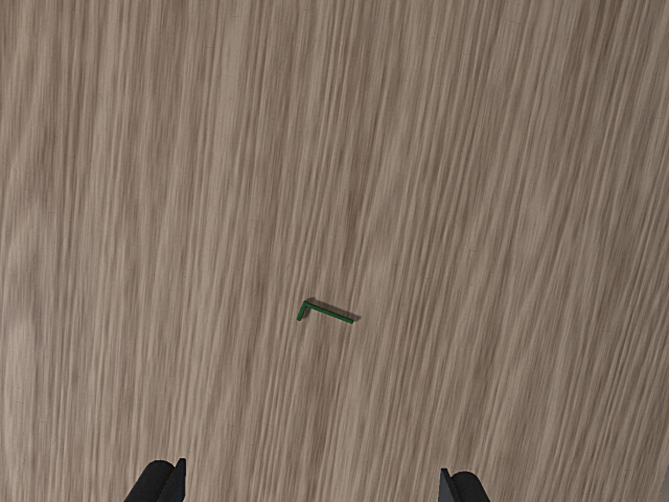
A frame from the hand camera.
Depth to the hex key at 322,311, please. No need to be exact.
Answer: approximately 34 cm
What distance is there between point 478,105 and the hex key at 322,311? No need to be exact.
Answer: approximately 18 cm
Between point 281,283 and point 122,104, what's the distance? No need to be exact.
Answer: approximately 16 cm
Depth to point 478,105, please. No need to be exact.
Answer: approximately 32 cm
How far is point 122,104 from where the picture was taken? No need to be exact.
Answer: approximately 32 cm
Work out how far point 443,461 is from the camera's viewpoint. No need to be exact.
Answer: approximately 37 cm
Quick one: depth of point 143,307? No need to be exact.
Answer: approximately 34 cm
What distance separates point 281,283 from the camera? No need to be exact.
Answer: approximately 34 cm
